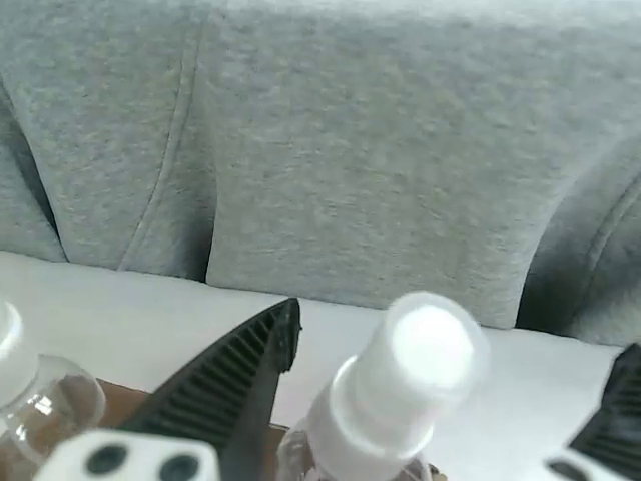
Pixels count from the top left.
Question: How far is the spot at (163, 341) located from the spot at (116, 217)?
a) 8.0 centimeters
b) 1.9 centimeters
c) 16.2 centimeters
d) 3.9 centimeters
Answer: a

Question: What's the distance to the spot at (163, 341) from the camera position?
a) 53.8 centimeters
b) 26.0 centimeters
c) 111.3 centimeters
d) 12.6 centimeters
Answer: b

Question: Need depth of the spot at (304, 243) from the camera.
a) 12.9 centimeters
b) 24.8 centimeters
Answer: b

